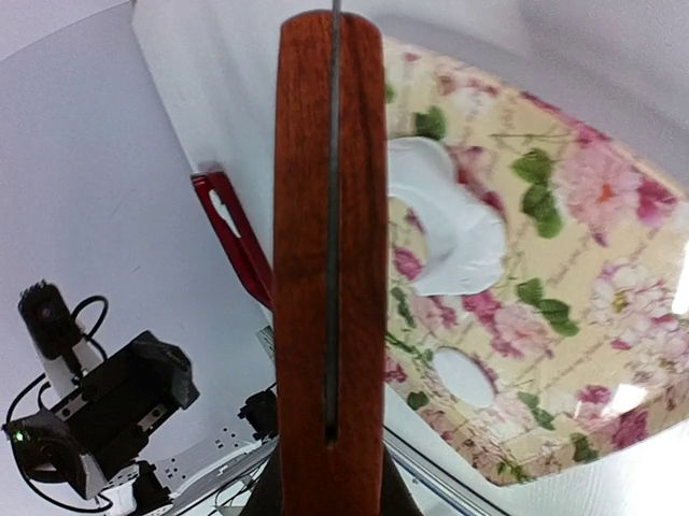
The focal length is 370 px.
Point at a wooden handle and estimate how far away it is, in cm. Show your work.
Location: (331, 481)
Edge pixels: (274, 263), (385, 264)
Apparent span = √((385 − 274)² + (264 − 263)²) = 111 px
Real span ≈ 1.8 cm
Distance from the camera = focal length × real span ÷ apparent span = 370 × 1.8 ÷ 111 = 6.0 cm
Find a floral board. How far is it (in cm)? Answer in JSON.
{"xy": [577, 339], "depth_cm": 14.2}
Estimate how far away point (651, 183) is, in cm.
8.7
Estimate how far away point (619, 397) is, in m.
0.134
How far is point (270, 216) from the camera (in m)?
0.409
